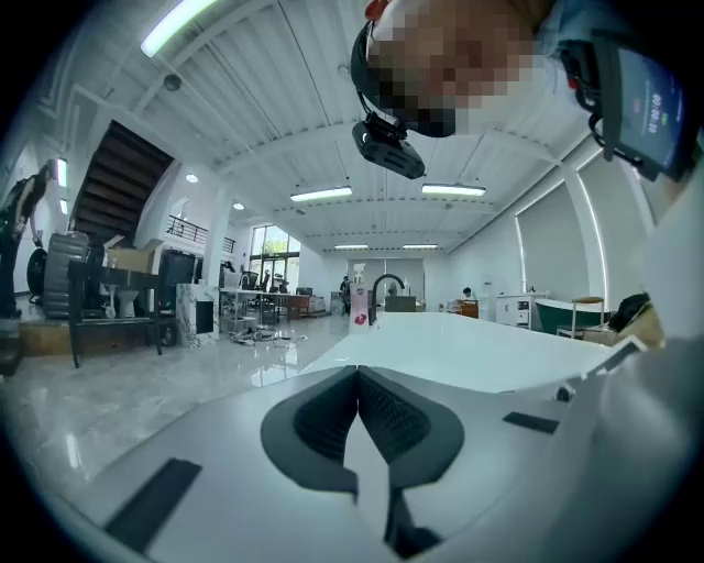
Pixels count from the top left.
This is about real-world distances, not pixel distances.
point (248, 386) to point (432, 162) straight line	12.1 feet
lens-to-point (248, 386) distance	3.4 feet
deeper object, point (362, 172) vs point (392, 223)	point (392, 223)
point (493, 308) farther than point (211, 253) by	3.7 feet
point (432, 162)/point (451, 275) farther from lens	point (451, 275)
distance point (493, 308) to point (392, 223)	11.3 feet
